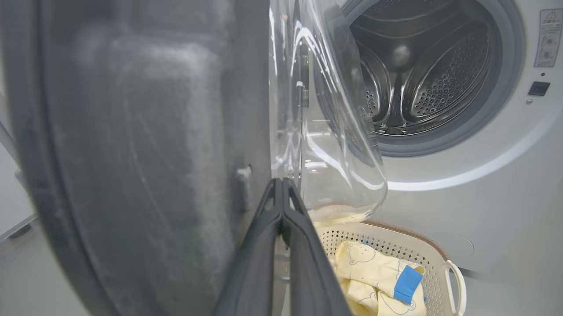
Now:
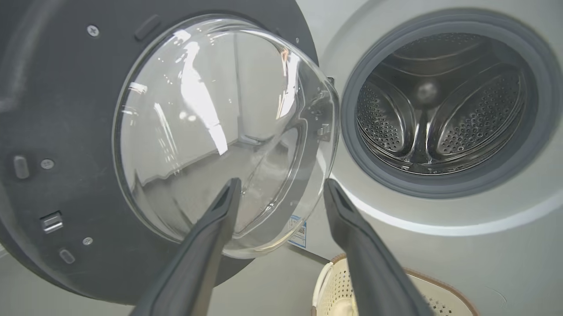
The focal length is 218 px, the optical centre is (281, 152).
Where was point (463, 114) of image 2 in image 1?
[436, 76]
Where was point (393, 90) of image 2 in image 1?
[369, 54]
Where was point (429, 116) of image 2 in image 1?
[403, 79]
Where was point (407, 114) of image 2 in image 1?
[382, 78]
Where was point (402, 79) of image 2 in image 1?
[377, 43]
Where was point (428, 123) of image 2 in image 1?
[402, 87]
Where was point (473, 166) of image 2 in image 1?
[443, 124]
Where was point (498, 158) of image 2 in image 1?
[465, 115]
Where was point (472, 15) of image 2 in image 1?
out of view
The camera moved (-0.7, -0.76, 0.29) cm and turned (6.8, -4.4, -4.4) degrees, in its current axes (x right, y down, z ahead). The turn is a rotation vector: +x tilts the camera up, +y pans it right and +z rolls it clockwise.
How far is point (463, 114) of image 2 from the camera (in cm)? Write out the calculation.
Same point in image 1: (436, 76)
Lens distortion: small
Without the rotation = (436, 76) rotated by (-6.8, 4.4, 4.4) degrees = (462, 113)
Parallax in x = 462 - 463 = -1 px, too small to triangulate
Depth by eye ~ 60.8 cm
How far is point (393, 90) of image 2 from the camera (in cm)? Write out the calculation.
Same point in image 1: (369, 54)
Lens distortion: small
Without the rotation = (369, 54) rotated by (-6.8, 4.4, 4.4) degrees = (391, 88)
Parallax in x = 391 - 393 = -2 px, too small to triangulate
Depth by eye ~ 68.0 cm
